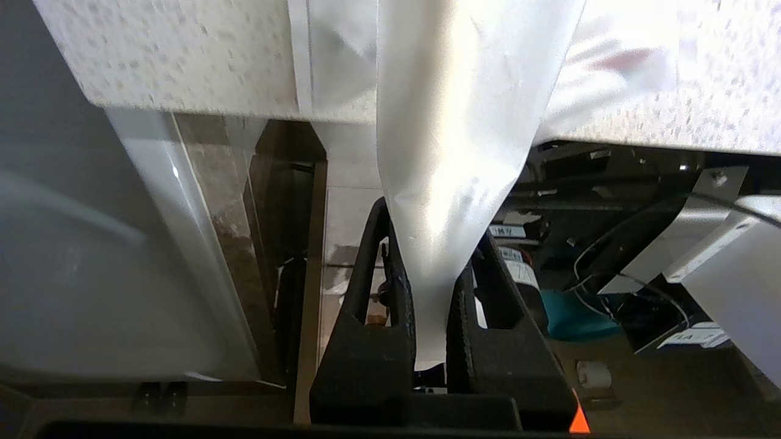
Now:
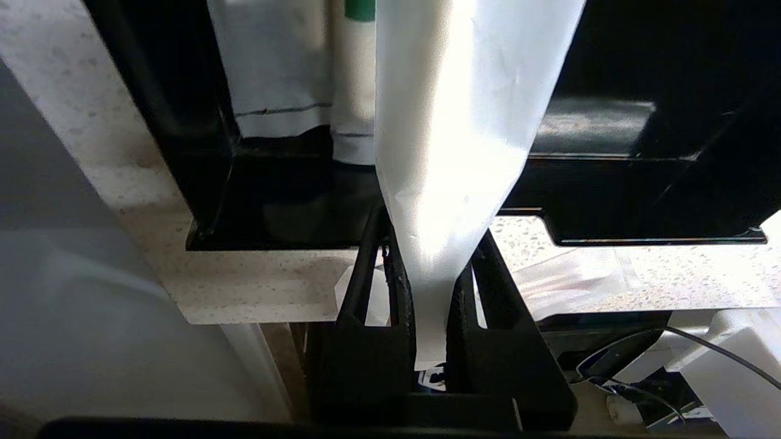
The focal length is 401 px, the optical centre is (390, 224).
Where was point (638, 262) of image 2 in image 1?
[696, 34]
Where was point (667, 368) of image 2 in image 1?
[667, 277]
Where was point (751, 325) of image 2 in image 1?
[774, 212]
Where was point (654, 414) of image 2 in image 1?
[648, 335]
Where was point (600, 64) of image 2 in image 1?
out of view
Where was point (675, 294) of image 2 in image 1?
[721, 117]
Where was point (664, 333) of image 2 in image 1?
[681, 212]
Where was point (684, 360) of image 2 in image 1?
[690, 264]
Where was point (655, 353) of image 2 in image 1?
[665, 244]
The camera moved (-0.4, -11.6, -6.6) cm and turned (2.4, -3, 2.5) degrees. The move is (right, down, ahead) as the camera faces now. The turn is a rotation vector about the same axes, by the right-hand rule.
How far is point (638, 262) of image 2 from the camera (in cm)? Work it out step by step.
Same point in image 1: (696, 34)
Lens distortion: small
Without the rotation = (696, 34) rotated by (-2.4, 3, -2.5) degrees = (715, 33)
Shift in y = 33 - 262 = -229 px
Pixels from centre = 33 - 224 = -191 px
Depth = (focal length * move down - pixels from centre * move ahead) / shift = (401 * (-11.6) - (-191) * (-6.6)) / (-229) = (-4651.6 - 1260.6) / (-229) = -5912.2 / (-229) = 25.8 cm
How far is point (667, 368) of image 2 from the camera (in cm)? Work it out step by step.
Same point in image 1: (667, 277)
Lens distortion: small
Without the rotation = (667, 277) rotated by (-2.4, 3, -2.5) degrees = (704, 283)
Shift in y = 283 - 368 = -85 px
Pixels from centre = 283 - 224 = 59 px
Depth = (focal length * move down - pixels from centre * move ahead) / shift = (401 * (-11.6) - 59 * (-6.6)) / (-85) = (-4651.6 - (-389.4)) / (-85) = -4262.2 / (-85) = 50.1 cm
